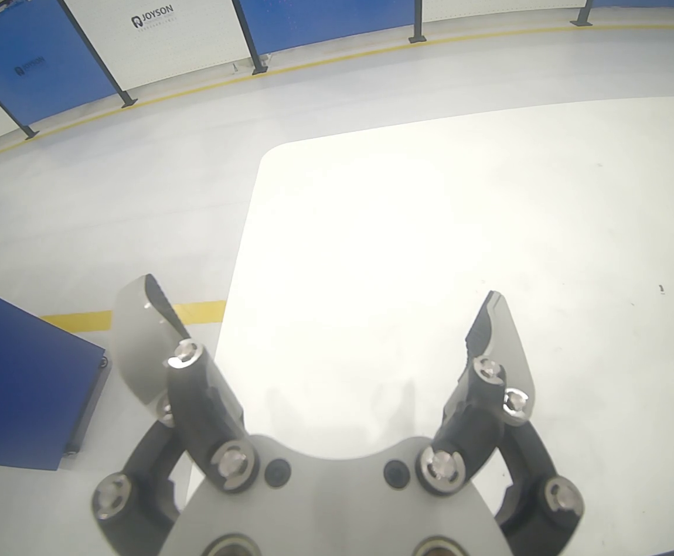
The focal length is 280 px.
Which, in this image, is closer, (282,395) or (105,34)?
(282,395)

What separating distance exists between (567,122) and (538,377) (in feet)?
1.471

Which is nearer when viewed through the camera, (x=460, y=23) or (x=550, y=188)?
(x=550, y=188)

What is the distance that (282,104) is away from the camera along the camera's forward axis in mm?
2167

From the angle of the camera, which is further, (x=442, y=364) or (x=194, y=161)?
(x=194, y=161)

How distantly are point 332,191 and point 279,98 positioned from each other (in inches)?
89.04

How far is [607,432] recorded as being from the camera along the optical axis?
209 mm

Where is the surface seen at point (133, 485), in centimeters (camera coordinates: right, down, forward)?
(-4.9, 5.0, 6.3)

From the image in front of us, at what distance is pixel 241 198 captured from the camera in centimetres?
161.7

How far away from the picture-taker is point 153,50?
251.4 centimetres

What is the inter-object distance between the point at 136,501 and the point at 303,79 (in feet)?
9.476

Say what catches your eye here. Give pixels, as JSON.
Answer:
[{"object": "blue board", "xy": [27, 379]}]

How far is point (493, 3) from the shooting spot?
217.0 cm

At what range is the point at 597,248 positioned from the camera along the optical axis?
305 millimetres

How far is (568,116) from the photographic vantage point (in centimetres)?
44.7

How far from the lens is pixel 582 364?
0.242m

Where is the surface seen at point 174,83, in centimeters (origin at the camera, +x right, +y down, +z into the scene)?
(-170.2, -204.0, 284.7)

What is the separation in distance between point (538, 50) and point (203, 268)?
2.832 meters
